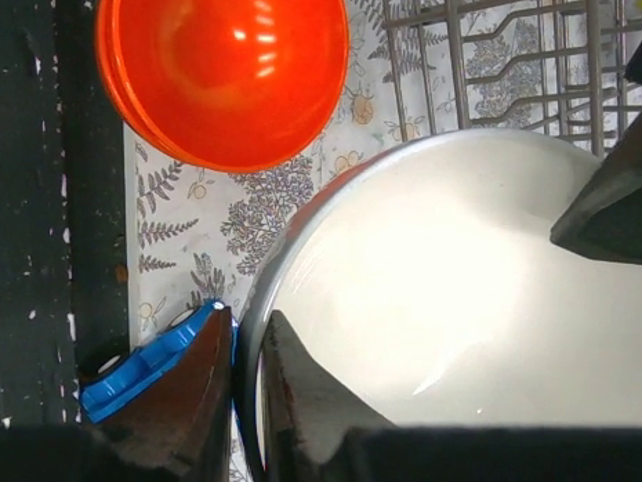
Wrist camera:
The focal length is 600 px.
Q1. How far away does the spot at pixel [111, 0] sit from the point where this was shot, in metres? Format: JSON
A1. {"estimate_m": 0.217}

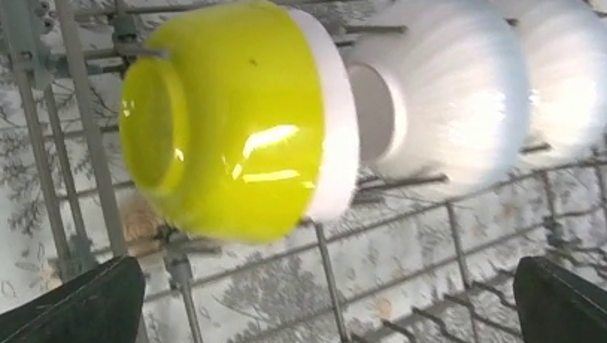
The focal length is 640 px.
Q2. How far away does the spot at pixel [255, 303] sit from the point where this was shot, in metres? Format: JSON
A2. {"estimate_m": 0.395}

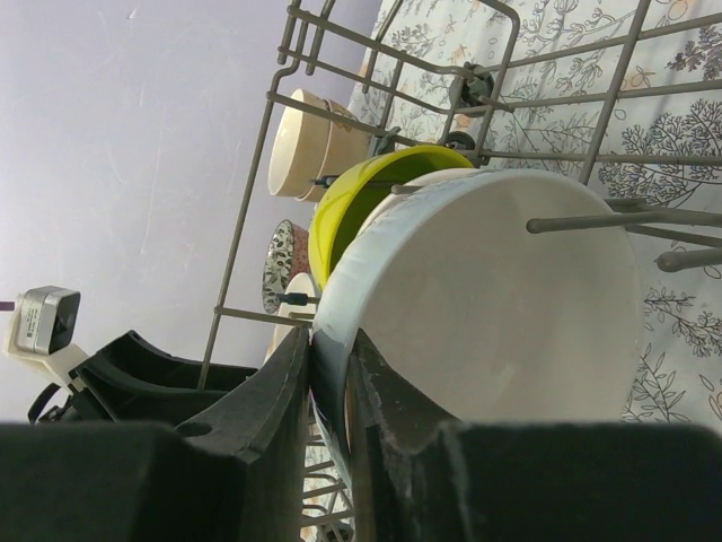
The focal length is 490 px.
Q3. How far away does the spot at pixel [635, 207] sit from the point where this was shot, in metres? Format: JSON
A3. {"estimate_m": 0.226}

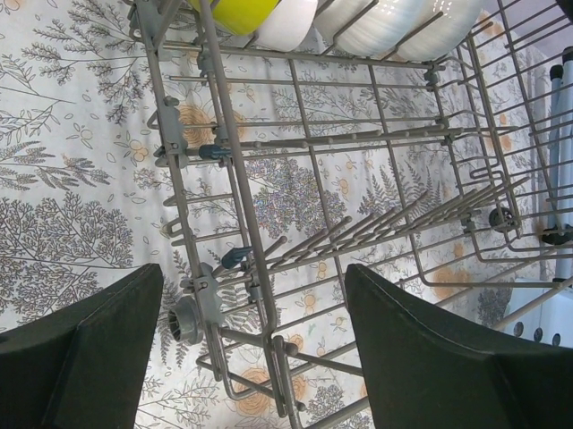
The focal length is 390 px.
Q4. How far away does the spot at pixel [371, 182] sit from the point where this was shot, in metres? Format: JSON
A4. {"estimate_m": 0.451}

